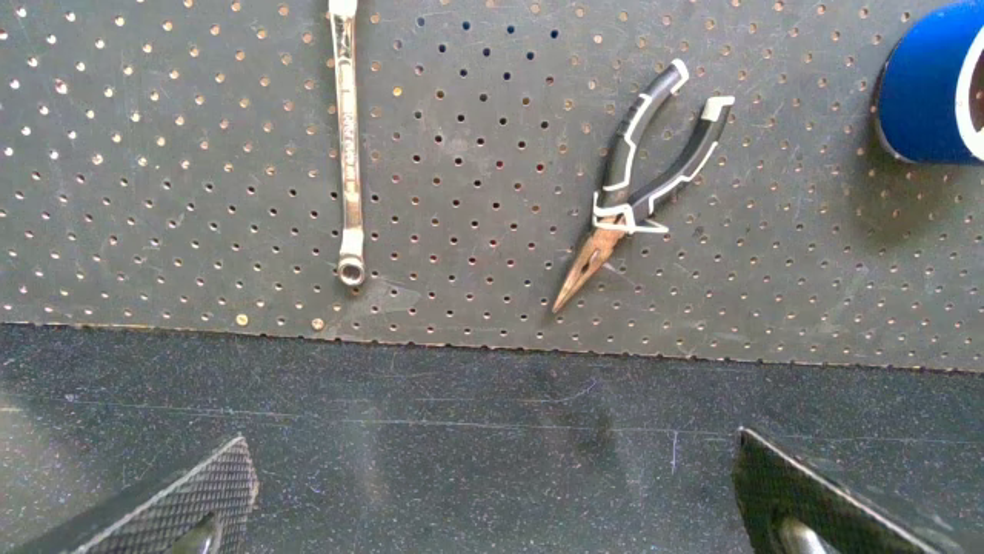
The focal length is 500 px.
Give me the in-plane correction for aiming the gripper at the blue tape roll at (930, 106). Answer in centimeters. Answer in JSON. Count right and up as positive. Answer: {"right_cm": 24.3, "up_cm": 3.5}
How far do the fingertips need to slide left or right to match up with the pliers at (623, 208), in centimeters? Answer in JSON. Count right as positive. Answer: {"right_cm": 7.4}
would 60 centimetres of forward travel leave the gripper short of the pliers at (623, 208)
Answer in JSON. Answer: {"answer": false}
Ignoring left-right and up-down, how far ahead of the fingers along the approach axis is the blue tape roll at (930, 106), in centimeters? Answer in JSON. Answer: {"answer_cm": 24.4}
